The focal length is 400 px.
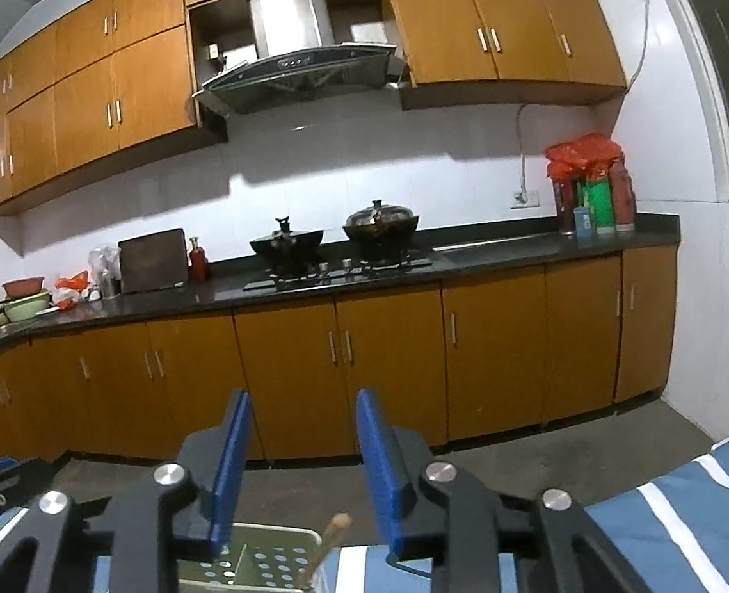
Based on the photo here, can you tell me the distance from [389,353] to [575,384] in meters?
0.822

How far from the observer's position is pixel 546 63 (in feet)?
4.562

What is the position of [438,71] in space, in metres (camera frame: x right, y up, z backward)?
(0.335, 0.915, -1.410)

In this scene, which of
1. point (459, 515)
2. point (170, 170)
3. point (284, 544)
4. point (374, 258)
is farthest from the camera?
point (170, 170)

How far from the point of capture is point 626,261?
4.428ft

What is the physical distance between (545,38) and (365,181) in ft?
3.788

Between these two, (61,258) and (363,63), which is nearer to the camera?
(363,63)

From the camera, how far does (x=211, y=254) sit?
1.900 metres

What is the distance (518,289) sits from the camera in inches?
54.14

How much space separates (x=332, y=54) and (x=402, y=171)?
682 mm

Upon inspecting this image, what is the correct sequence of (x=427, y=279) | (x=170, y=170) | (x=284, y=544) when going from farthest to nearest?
(x=170, y=170) > (x=427, y=279) > (x=284, y=544)

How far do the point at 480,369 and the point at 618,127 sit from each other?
1.473 meters

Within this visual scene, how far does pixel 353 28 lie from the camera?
1.684 metres

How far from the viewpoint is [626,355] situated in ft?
4.697

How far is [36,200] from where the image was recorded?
1.706m

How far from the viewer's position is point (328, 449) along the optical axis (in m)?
1.506

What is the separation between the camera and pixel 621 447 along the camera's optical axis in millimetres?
1275

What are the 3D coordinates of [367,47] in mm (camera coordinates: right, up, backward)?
(45, 961, -1310)

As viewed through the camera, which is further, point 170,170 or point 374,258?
point 170,170

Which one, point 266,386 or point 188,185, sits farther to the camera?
point 188,185

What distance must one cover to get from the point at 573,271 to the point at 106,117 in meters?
2.113

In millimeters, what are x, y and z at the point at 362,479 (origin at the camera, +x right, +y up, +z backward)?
(11, -717, -1436)

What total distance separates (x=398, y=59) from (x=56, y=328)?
6.312 feet
